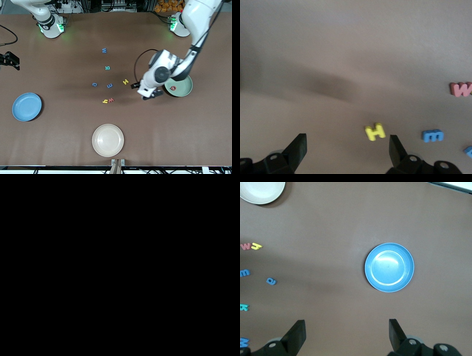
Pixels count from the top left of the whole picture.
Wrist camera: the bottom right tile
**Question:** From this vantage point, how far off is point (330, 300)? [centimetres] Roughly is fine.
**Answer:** 59 cm

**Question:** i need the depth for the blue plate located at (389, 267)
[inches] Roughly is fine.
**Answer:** 23 in

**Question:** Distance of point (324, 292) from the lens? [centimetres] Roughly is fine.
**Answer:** 58 cm

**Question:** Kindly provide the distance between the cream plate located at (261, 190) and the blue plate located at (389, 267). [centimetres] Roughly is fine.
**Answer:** 58 cm

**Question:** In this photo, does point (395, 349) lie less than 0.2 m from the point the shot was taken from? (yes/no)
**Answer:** yes

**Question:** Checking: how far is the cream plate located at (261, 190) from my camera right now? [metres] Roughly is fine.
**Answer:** 0.54 m

